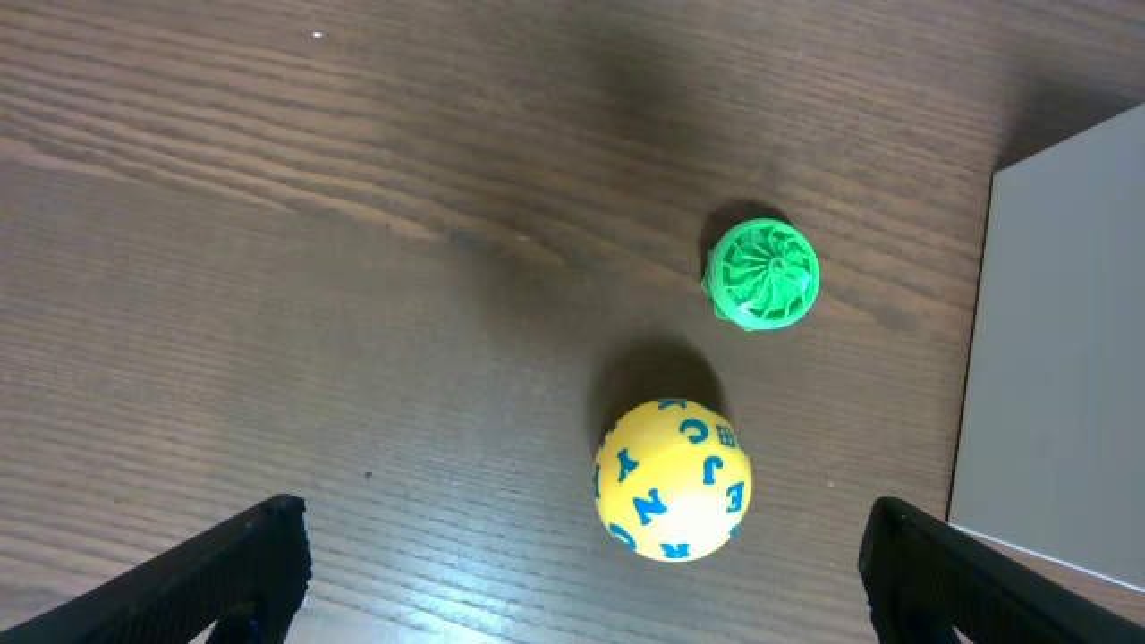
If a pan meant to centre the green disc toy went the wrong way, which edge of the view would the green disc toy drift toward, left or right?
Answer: right
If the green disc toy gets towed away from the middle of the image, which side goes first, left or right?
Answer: right
